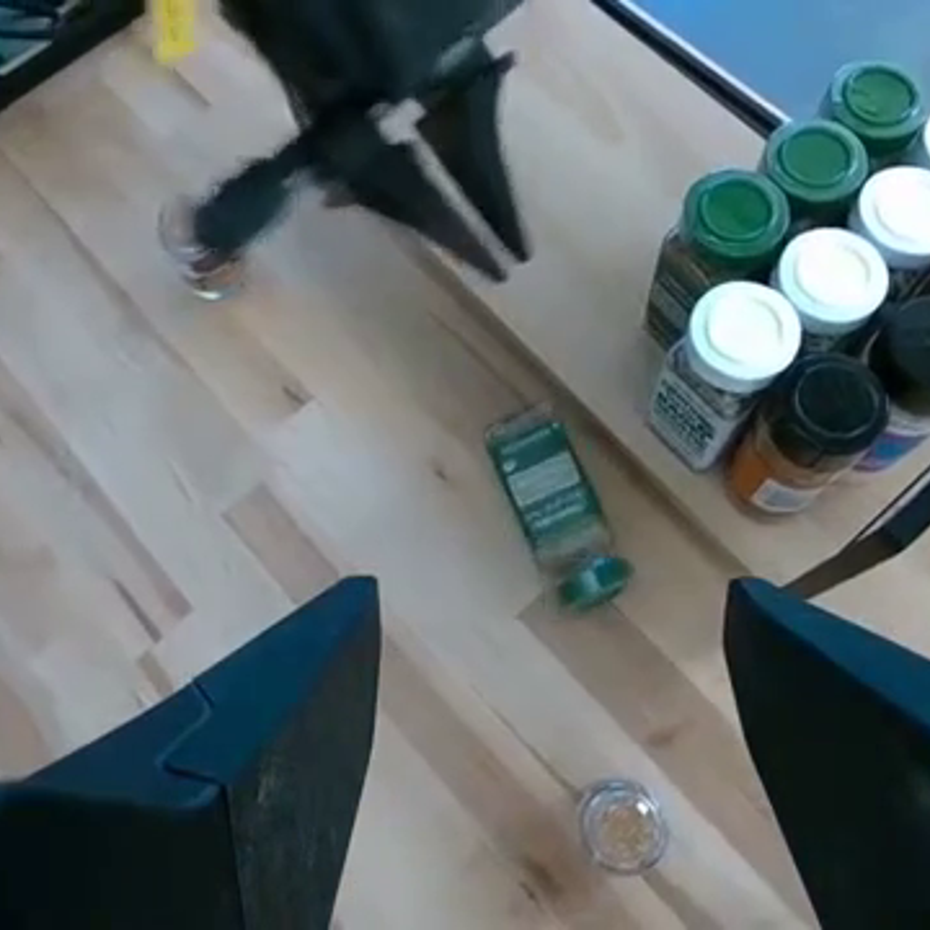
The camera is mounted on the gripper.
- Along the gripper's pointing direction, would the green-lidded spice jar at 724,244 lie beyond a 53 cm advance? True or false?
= false
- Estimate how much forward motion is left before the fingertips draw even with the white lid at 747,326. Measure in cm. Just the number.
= 24.2
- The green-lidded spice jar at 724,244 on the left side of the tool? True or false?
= false
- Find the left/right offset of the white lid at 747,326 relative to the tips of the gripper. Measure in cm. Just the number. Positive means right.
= 9.8
